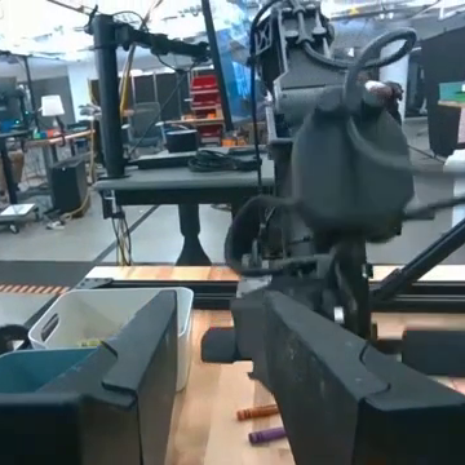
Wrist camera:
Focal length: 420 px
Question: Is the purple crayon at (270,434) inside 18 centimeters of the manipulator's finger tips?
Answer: no

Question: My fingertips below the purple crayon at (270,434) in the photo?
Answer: no

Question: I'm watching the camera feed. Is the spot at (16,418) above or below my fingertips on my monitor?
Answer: below

